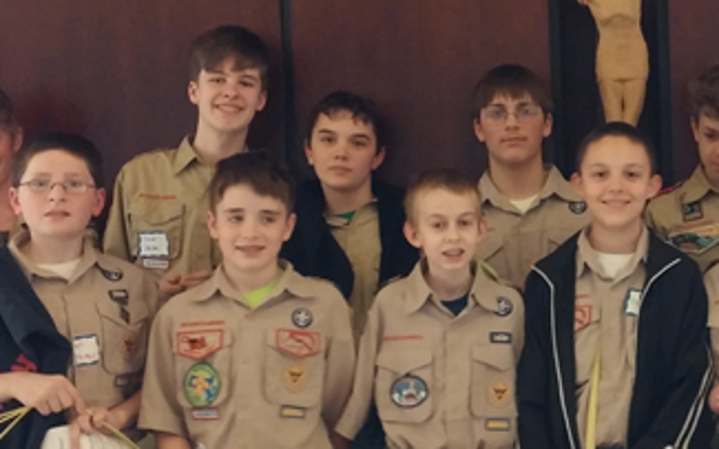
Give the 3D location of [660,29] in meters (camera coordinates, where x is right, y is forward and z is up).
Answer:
(0.86, 3.30, 0.56)

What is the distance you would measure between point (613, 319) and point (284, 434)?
2.55 feet

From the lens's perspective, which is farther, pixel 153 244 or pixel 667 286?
pixel 153 244

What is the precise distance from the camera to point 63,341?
8.67ft

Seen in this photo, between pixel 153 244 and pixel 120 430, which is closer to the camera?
pixel 120 430

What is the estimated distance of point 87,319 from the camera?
8.93 ft

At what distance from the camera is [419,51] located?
337 centimetres

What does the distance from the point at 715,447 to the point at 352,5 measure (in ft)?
5.26

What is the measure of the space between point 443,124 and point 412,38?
262 millimetres

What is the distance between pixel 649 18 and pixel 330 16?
3.02 feet

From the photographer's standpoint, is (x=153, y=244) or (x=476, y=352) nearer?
(x=476, y=352)

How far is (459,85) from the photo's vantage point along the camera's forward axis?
3365 mm

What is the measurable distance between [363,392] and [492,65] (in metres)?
1.14

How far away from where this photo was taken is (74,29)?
350 cm

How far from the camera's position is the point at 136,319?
2.78 m

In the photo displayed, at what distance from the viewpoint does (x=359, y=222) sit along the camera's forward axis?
3.08 m

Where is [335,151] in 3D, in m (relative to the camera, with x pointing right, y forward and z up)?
(-0.06, 3.02, 0.19)

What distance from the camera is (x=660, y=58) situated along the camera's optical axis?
3291mm

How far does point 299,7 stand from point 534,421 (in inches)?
57.7

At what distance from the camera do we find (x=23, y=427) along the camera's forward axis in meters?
2.61

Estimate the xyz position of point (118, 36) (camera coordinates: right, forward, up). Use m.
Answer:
(-0.69, 3.49, 0.54)
